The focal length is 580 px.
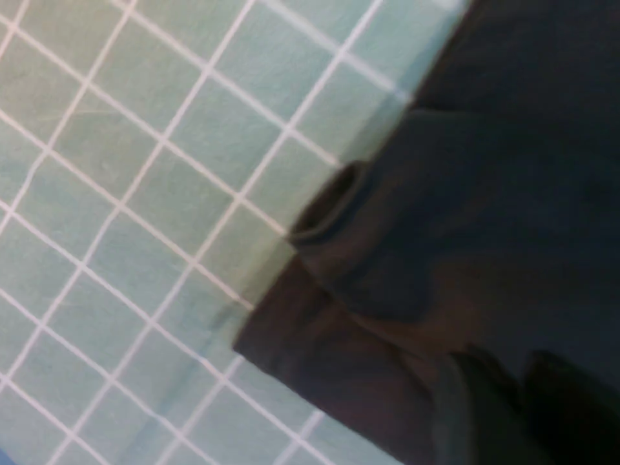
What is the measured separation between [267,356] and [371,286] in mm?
63

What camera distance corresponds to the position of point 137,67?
0.924 ft

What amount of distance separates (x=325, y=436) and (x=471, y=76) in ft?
0.591

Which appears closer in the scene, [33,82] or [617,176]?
[617,176]

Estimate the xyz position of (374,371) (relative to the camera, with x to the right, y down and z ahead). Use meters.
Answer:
(0.030, 0.066, 0.278)

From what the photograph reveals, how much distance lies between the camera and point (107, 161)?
0.956 feet

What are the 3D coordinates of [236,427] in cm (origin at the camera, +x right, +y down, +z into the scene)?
(-3.7, 10.0, 29.6)

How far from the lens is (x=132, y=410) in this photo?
1.002 feet

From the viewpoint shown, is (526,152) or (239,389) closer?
(526,152)

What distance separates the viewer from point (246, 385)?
11.51 inches

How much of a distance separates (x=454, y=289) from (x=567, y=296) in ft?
0.153

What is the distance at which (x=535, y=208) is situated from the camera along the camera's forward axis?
255mm

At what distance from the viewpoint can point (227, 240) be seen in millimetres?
285

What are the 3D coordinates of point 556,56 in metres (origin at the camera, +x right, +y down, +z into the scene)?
(0.098, -0.070, 0.241)

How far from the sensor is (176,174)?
0.286 meters

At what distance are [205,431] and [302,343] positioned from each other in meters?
0.072

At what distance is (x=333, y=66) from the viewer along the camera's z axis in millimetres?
264

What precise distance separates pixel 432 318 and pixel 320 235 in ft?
0.208

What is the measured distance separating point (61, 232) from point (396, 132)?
0.585ft

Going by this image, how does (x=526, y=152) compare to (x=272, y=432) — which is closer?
(x=526, y=152)

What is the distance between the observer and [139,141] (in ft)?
0.942
